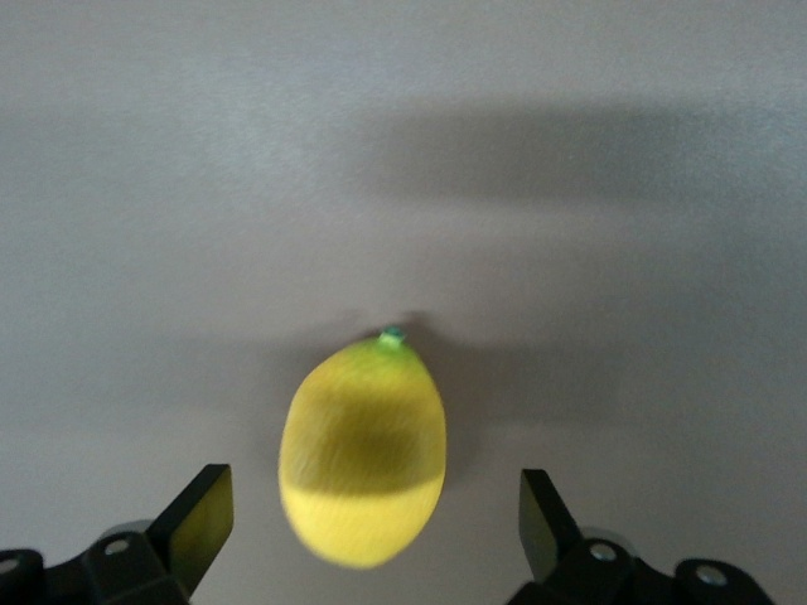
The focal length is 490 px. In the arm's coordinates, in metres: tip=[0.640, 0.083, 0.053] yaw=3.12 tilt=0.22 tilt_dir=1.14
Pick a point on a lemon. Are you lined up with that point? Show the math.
Lemon: at (362, 446)
Spot straight below the gripper: (376, 492)
Offset right in the picture ≈ -0.004 m
Offset up in the picture ≈ 0.017 m
Picture right, in the arm's axes = (cos(yaw), sin(yaw)) = (cos(3.12), sin(3.12)) = (-1.000, 0.022)
Picture up, in the arm's axes = (-sin(yaw), cos(yaw)) = (-0.022, -1.000)
Move = offset right · picture right + offset up · picture up = -0.004 · (-1.000, 0.022) + 0.017 · (-0.022, -1.000) = (0.004, -0.017) m
Goal = tip + move = (0.640, 0.083) + (0.004, -0.017) = (0.644, 0.066) m
Length of the move = √(0.004² + (-0.017)²) = 0.017 m
Lined up (within 0.02 m)? 0.017 < 0.02, so yes
